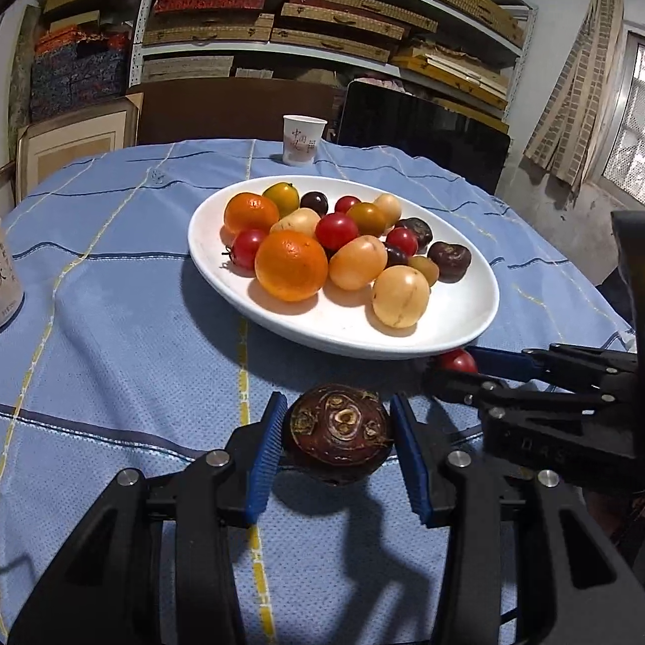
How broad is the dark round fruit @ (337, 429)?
~0.040 m

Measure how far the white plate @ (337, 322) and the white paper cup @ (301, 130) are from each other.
~0.373 m

